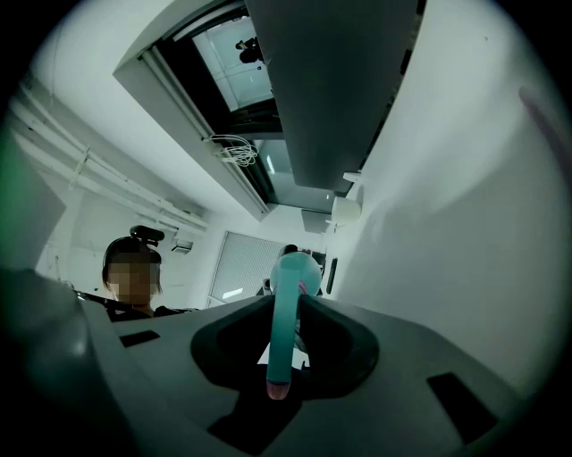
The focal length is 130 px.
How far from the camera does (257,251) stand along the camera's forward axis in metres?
1.998

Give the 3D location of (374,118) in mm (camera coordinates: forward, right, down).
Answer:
(213, 189, -248)

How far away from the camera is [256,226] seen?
2.098 m

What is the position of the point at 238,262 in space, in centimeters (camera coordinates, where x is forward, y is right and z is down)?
(199.7, -77.4, 48.7)

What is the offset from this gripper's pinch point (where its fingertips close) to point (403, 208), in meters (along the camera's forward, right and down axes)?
(0.064, 0.184, -0.089)

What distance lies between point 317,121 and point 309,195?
1.520 m

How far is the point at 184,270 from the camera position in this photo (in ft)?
6.822

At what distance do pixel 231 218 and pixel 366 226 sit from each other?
2220 millimetres

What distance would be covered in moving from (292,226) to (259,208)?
1.845ft

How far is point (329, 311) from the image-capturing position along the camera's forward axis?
0.231 ft

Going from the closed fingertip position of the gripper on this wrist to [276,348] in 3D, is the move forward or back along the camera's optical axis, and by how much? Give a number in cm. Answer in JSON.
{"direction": "back", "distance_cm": 3.5}

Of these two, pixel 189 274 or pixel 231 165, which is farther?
pixel 189 274

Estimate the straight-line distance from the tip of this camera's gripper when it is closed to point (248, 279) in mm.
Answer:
2011

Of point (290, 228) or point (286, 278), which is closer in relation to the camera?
point (286, 278)

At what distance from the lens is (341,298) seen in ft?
1.342

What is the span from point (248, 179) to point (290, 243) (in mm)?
1045

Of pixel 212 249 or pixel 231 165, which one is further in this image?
pixel 212 249

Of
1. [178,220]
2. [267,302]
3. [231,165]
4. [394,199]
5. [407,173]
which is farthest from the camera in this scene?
[178,220]

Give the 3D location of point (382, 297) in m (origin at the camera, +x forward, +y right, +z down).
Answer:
(0.186, 0.156, 0.110)

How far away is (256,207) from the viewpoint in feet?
6.104

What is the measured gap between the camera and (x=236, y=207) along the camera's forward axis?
165.4cm

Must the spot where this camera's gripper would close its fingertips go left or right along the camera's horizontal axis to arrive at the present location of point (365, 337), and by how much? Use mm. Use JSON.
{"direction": "right", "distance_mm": 39}

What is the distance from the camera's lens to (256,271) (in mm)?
1927

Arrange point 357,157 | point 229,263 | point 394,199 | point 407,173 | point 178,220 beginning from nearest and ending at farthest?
point 407,173 < point 394,199 < point 357,157 < point 178,220 < point 229,263

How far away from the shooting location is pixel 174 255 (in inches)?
77.85

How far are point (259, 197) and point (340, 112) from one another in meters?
1.538

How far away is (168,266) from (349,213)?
2781mm
